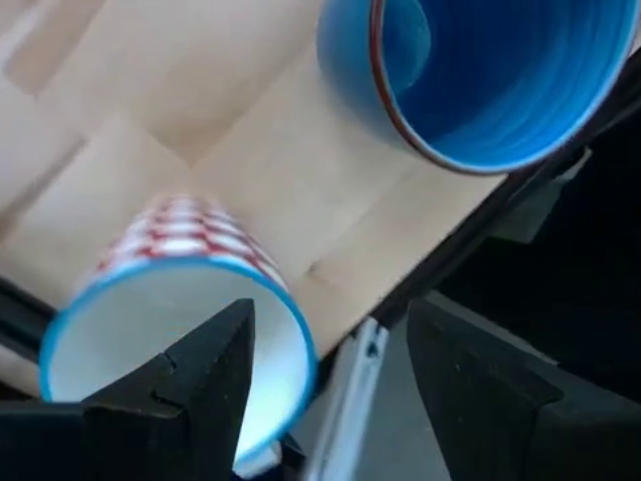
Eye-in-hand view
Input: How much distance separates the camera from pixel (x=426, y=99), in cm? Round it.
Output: Pixel (x=426, y=99) sits about 22 cm away.
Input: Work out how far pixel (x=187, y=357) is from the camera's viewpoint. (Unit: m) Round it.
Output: I'd estimate 0.07 m.
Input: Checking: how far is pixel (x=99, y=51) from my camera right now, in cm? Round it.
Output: Depth: 19 cm.
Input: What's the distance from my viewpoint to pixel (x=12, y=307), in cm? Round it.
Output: It's roughly 21 cm from the lens.
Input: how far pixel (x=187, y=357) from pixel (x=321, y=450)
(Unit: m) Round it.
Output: Just about 0.19 m.
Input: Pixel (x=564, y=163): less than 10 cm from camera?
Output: no
